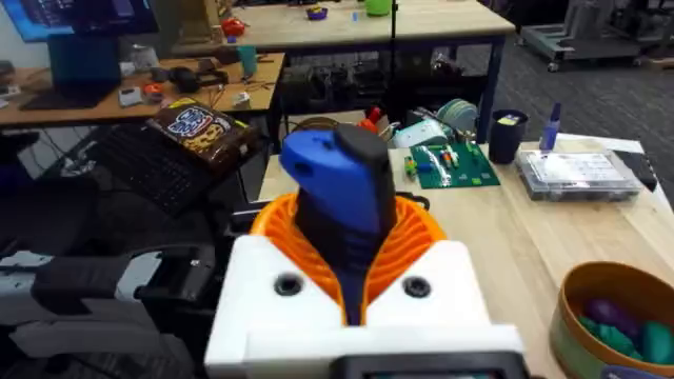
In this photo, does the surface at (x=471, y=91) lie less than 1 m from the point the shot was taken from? No.
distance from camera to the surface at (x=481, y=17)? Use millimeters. 2195 mm.
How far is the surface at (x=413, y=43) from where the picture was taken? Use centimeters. 205.5 cm.
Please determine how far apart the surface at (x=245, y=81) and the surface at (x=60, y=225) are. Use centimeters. 88.4 cm.
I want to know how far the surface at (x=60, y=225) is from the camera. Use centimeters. 142.5 cm.
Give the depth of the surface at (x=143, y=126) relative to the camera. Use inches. 40.0 in.
